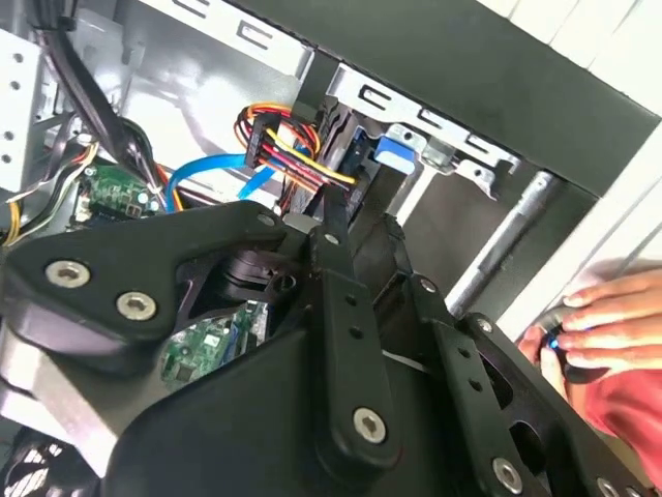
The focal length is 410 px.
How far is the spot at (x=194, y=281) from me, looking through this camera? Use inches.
Around 3.5 in.
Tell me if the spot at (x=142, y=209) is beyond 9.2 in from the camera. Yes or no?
Yes.
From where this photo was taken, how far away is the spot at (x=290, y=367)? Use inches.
Around 3.0 in.
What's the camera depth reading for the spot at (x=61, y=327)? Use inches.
Around 2.4 in.
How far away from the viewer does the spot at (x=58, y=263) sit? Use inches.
Around 2.6 in.
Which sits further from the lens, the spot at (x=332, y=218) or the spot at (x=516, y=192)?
The spot at (x=516, y=192).
